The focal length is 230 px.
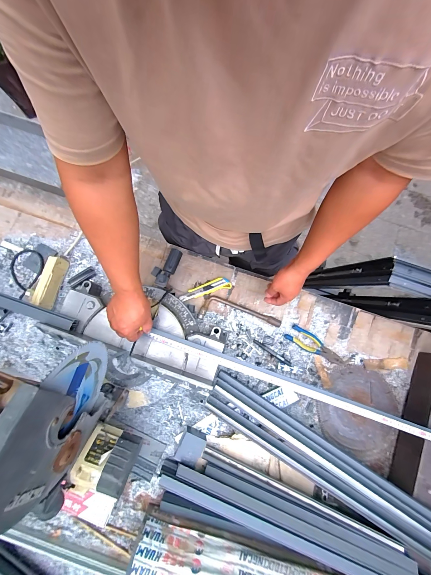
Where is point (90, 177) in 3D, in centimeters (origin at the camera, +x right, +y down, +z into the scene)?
(-18.0, -15.8, 33.0)

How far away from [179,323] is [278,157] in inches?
19.85

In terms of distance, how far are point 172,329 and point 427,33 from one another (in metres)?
0.63

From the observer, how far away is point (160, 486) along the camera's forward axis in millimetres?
610

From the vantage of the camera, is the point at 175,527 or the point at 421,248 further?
the point at 421,248

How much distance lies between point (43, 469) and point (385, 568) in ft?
2.65

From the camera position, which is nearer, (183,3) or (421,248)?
(183,3)

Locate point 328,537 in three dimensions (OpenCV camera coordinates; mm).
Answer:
(288, 638, 587)

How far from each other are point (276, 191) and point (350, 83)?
5.57 inches

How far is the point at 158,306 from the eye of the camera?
0.66 metres

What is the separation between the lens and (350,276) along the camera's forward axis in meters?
0.76

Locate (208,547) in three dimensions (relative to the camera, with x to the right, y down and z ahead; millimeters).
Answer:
(-16, 619, 547)

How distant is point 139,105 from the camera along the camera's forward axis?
0.23 metres

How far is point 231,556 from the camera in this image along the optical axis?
1.767 feet

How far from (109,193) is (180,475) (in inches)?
27.56

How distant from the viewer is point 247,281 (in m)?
0.75

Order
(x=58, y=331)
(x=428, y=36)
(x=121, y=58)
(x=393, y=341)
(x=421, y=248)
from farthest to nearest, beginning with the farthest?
(x=421, y=248)
(x=393, y=341)
(x=58, y=331)
(x=121, y=58)
(x=428, y=36)

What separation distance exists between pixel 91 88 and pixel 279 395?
762 millimetres

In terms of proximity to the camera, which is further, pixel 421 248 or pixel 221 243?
pixel 421 248

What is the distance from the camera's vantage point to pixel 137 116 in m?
0.24

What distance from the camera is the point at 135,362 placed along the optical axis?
0.56 metres

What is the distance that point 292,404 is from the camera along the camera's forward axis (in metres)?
0.69

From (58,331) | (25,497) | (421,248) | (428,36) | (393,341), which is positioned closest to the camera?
(428,36)
